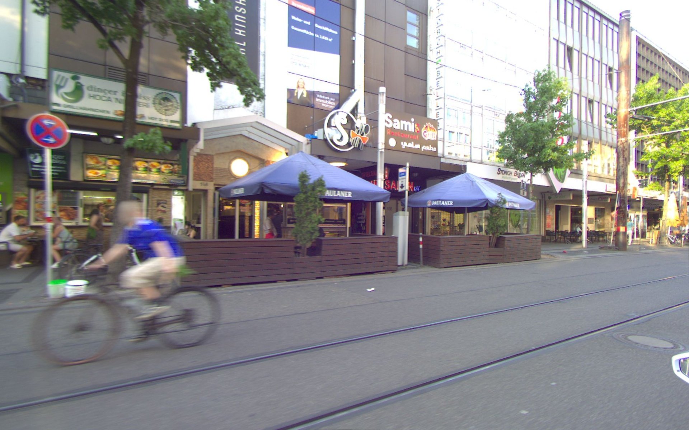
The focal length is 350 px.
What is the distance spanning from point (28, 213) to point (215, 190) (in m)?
5.08

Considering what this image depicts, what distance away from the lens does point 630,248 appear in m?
19.3

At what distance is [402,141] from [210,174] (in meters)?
7.31

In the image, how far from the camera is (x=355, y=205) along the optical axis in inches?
701

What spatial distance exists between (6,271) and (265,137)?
7878 mm

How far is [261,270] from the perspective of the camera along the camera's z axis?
816cm

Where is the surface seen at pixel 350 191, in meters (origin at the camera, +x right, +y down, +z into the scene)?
(0.09, -0.68, 9.71)

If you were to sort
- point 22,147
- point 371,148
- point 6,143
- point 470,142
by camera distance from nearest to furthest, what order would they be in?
1. point 6,143
2. point 22,147
3. point 371,148
4. point 470,142

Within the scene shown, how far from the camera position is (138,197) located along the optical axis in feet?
46.4

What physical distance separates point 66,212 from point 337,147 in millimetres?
8444

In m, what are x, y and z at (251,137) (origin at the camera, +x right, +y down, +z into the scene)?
(-3.58, -2.88, 13.15)

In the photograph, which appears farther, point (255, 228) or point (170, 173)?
point (255, 228)

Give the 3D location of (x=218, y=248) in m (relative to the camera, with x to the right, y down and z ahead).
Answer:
(-2.78, 0.65, 7.66)

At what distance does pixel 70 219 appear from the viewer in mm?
10479

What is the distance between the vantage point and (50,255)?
10.2m

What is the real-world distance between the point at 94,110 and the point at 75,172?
2.64m

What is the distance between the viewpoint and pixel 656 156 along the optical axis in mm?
23230

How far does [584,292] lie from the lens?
25.4ft

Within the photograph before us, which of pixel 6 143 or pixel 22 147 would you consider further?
pixel 22 147

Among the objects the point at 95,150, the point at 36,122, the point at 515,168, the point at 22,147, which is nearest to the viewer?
the point at 36,122

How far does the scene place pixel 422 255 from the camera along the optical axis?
11.9 meters

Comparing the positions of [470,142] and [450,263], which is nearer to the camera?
[450,263]

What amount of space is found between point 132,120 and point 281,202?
5854 millimetres
